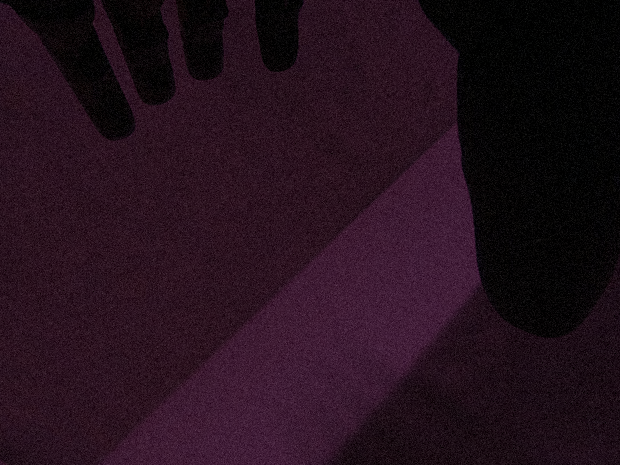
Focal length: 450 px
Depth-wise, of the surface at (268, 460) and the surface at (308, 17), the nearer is the surface at (268, 460).
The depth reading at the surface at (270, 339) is 551 millimeters.
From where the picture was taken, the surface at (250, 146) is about 622 millimeters away.
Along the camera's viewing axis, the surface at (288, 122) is 638 millimeters out.
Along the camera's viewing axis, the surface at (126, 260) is 579 millimeters out.
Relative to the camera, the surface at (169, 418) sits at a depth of 556 millimeters.
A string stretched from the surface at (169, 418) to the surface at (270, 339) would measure 165 millimeters.
